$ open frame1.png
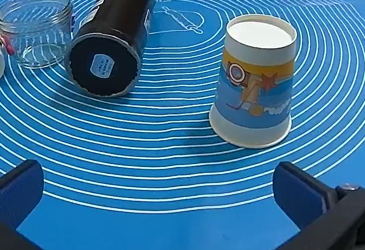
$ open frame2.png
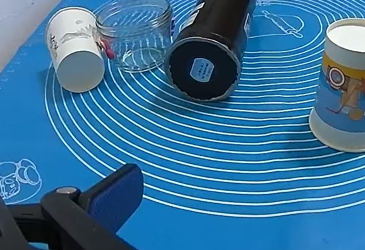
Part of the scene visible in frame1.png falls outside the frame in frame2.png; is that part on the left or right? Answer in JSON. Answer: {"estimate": "right"}
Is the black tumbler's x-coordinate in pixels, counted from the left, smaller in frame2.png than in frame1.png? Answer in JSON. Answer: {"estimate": "no"}
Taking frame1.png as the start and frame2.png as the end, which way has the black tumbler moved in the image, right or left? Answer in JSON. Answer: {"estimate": "right"}
